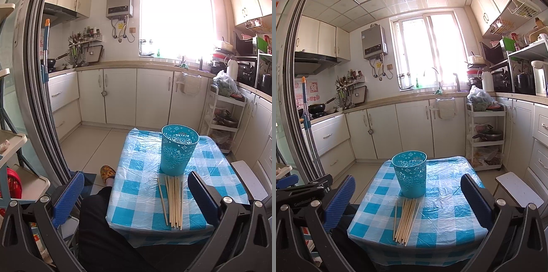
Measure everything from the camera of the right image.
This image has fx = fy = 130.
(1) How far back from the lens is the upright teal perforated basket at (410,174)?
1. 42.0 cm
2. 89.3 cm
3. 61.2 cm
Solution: 1.
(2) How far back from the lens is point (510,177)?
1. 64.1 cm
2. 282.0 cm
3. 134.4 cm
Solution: 1.
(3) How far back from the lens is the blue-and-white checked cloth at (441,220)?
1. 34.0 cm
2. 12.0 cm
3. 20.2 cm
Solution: 1.
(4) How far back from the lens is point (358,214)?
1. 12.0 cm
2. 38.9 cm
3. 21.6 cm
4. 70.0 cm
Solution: 2.
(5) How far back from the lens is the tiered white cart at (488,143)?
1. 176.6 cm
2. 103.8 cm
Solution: 2.
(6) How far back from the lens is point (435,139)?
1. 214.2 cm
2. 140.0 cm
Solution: 2.
